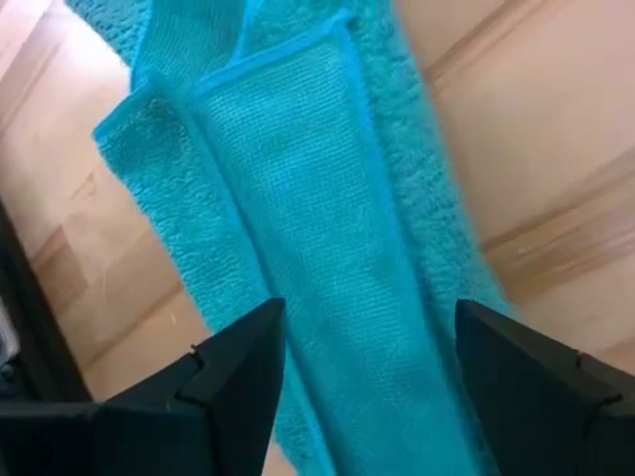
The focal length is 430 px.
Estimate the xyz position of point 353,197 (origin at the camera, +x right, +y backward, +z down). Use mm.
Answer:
(12, -139, -13)

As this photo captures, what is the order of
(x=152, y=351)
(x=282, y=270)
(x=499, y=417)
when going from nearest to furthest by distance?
(x=499, y=417)
(x=282, y=270)
(x=152, y=351)

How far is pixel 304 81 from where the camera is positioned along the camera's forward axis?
140 mm

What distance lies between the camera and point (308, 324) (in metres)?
0.15

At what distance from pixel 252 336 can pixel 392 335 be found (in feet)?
0.22

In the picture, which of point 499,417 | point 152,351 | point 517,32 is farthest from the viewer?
point 152,351

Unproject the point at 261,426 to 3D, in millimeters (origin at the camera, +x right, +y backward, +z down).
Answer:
(-11, -84, 37)

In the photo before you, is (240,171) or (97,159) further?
(97,159)

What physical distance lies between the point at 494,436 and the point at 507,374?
0.02 meters

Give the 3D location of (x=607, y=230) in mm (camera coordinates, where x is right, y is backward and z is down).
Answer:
(83, -119, -2)

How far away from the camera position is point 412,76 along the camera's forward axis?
0.13 m

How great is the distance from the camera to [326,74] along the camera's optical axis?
0.449 ft

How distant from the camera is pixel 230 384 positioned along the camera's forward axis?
0.07m

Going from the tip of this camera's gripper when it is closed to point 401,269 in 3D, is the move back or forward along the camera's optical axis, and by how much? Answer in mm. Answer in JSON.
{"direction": "forward", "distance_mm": 25}

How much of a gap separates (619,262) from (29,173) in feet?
0.91

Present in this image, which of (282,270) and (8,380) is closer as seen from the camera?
(282,270)

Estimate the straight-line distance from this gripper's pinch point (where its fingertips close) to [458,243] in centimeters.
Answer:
3.9

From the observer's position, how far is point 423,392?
0.14 meters

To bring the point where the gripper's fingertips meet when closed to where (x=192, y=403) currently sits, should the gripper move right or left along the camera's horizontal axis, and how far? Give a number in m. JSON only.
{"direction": "left", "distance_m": 0.031}

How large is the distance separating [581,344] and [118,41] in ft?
0.67

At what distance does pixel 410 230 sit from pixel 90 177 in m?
0.17

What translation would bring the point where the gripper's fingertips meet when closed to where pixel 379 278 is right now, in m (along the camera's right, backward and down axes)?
(0.006, -0.028, -0.007)

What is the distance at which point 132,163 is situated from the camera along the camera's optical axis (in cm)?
17.3

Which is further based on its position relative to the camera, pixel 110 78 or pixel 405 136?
pixel 110 78

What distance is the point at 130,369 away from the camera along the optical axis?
0.692 ft

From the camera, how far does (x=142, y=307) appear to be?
0.20m

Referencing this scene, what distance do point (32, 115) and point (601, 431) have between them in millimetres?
279
